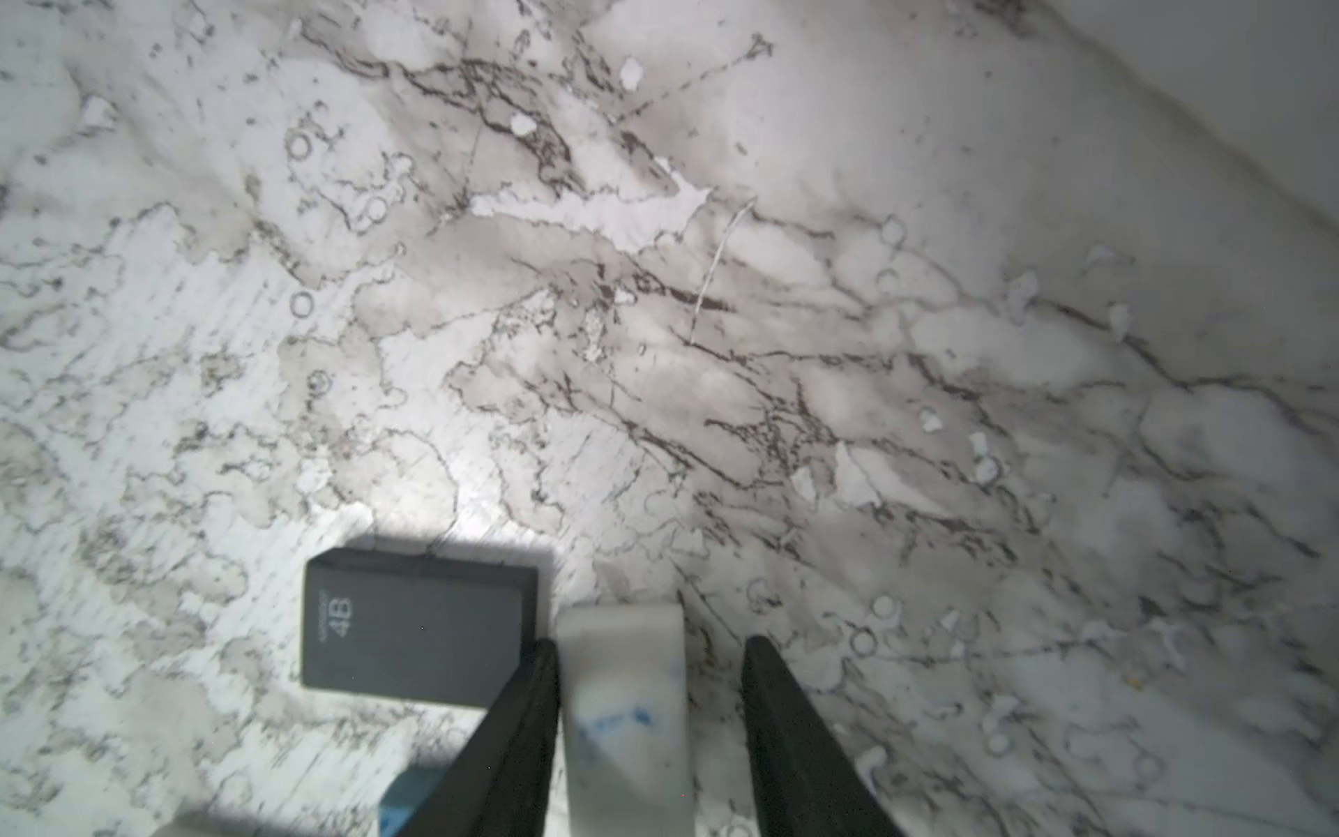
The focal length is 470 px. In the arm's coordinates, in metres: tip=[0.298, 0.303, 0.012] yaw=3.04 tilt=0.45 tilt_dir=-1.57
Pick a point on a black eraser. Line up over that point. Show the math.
Black eraser: at (415, 626)
Spot straight below the gripper: (655, 673)
Gap right in the picture ≈ -0.046 m
Gap up in the picture ≈ 0.010 m
Picture right, in the arm's axes = (cos(yaw), sin(yaw)) = (cos(3.04), sin(3.04)) = (-0.995, 0.101)
Picture up, in the arm's axes = (-sin(yaw), cos(yaw)) = (-0.101, -0.995)
Move = gap right × picture right + gap up × picture up = -0.046 × (-0.995, 0.101) + 0.010 × (-0.101, -0.995) = (0.045, -0.015) m
Goal = tip + move = (0.298, 0.303) + (0.045, -0.015) = (0.343, 0.288) m
Distance to move = √(0.045² + (-0.015)²) = 0.047 m
Already lined up (within 0.02 m)? 0.047 ≥ 0.02, so no
